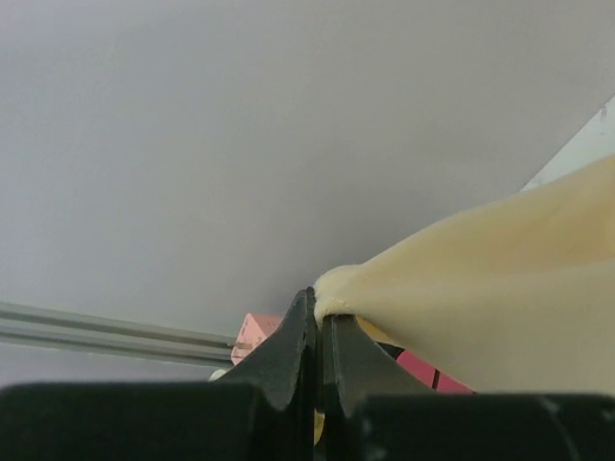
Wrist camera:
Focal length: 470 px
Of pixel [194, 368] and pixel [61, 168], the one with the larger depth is pixel [194, 368].
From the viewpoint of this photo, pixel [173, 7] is 13.3 in away.
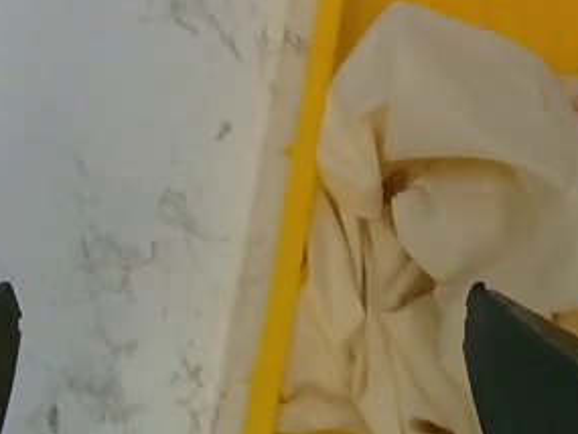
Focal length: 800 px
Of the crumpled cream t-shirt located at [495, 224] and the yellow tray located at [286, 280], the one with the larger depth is the yellow tray.
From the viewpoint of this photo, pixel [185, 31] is 17.4 in away.
